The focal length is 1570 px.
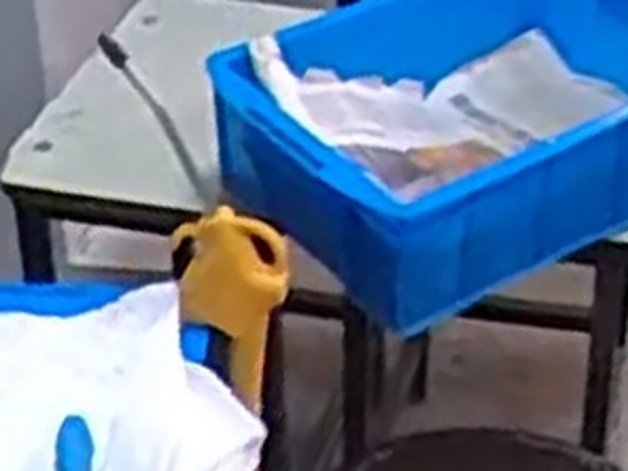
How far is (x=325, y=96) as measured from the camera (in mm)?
1133

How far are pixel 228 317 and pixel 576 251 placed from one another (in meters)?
0.336

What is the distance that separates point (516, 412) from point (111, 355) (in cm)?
100.6

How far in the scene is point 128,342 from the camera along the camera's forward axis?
2.583 feet

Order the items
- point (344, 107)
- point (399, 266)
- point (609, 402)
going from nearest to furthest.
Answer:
point (399, 266) → point (344, 107) → point (609, 402)

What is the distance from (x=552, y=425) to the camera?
170.3cm

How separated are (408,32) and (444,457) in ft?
1.057

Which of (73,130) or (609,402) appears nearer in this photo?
(73,130)

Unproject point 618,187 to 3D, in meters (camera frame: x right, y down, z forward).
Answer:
(0.208, -0.033, 1.065)

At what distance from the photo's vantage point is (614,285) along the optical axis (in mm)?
1497

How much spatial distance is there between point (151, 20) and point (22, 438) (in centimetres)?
65.6

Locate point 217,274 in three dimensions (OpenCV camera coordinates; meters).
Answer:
(-0.051, 0.021, 0.832)

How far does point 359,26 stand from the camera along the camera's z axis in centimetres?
115.0

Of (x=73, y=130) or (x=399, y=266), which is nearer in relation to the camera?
(x=399, y=266)

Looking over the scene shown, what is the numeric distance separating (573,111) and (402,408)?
51.3 cm

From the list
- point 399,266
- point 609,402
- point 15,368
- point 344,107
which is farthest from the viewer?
point 609,402

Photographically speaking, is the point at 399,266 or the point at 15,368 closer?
the point at 15,368

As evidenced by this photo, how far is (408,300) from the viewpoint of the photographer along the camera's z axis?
3.414 ft

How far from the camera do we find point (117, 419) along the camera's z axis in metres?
0.743

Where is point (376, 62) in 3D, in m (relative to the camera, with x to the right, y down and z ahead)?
(0.047, -0.130, 1.179)

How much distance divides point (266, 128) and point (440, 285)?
15.6cm

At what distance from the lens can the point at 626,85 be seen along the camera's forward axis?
122.9 centimetres

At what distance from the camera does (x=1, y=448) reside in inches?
29.81
